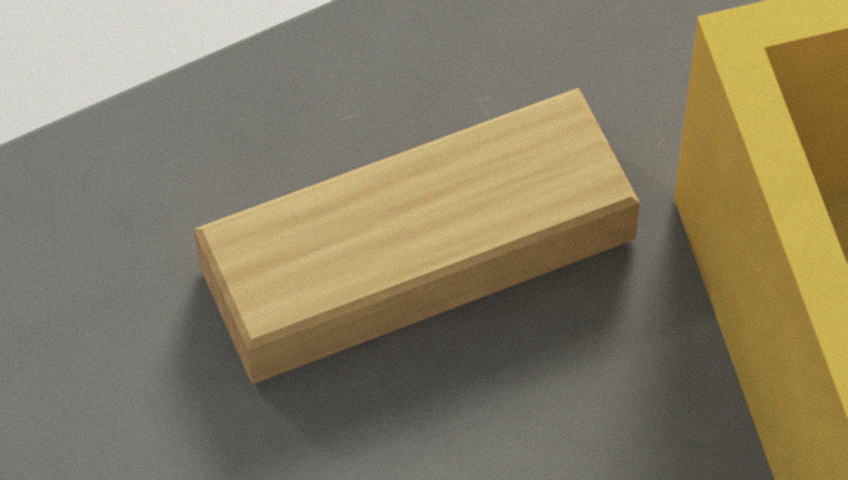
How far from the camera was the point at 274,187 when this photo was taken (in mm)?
704

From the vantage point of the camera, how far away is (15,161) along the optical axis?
70.8 centimetres

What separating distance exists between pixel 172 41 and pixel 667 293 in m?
0.800

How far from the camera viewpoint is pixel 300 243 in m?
0.674

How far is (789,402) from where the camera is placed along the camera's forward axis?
636 mm

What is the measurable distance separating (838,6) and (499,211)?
9.1cm

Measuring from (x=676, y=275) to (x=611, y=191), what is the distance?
0.027m

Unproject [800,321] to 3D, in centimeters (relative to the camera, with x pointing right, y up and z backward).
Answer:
(7.5, -1.6, -61.0)

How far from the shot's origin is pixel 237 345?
0.678 meters

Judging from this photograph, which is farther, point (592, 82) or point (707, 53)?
point (592, 82)

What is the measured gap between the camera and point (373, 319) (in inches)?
26.58

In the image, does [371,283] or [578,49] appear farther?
[578,49]

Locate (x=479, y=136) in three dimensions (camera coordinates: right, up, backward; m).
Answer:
(0.012, 0.023, -0.687)

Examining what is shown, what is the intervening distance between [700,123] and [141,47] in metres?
0.830

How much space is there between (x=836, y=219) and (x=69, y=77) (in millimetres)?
805

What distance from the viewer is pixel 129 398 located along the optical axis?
2.223 ft

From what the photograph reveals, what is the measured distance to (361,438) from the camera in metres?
0.673

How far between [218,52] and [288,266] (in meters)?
0.073

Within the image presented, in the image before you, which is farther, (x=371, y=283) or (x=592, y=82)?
(x=592, y=82)

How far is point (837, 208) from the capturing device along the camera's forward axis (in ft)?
2.285

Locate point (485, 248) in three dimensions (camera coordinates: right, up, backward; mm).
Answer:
(13, -2, -673)
